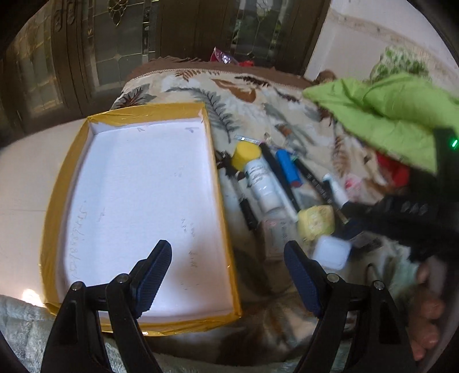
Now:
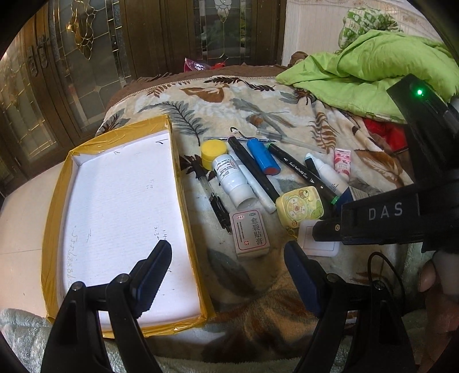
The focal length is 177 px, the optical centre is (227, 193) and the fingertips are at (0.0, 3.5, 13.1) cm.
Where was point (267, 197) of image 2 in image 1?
[292, 208]
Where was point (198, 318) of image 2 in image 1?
[230, 316]
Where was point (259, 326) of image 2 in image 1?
[277, 323]
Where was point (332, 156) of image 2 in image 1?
[345, 181]
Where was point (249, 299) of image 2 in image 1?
[267, 298]
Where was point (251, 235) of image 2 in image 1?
[280, 242]
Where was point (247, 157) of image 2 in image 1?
[276, 166]
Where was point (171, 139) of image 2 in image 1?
[208, 130]
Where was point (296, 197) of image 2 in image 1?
[316, 213]
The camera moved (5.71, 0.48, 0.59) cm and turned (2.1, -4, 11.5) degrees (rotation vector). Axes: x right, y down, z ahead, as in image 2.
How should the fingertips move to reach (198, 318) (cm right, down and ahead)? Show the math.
Match in image 1: (230, 316)
Lens distortion: too large to triangulate
Depth by eye ~ 11.5 cm
Right of the camera ~ -2.4 cm
Down from the camera ~ 10.1 cm
From the fingertips = (right, down, depth) - fingertips = (-2.4, 10.1, 11.5) - (0.0, 3.5, 13.1) = (-2.4, 6.6, -1.6) cm
Is that point where the fingertips would close? no
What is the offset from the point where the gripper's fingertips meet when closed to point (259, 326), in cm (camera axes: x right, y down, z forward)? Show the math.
Match in image 1: (277, 323)
Lens distortion: too large to triangulate
Depth by eye ~ 12.2 cm
Right of the camera ~ 2.8 cm
Down from the camera ~ 11.8 cm
From the fingertips = (right, down, depth) - fingertips = (2.8, 11.8, 12.2) - (0.0, 3.5, 13.1) = (2.8, 8.3, -0.9) cm
Is that point where the fingertips would close? no
